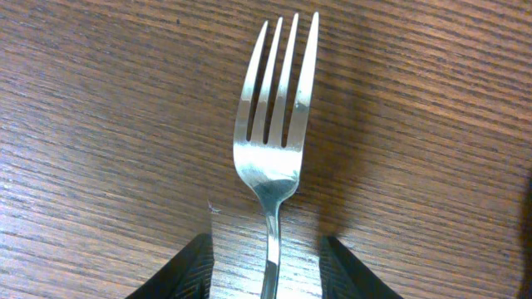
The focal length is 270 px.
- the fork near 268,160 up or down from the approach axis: up
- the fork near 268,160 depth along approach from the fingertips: 0.9 centimetres
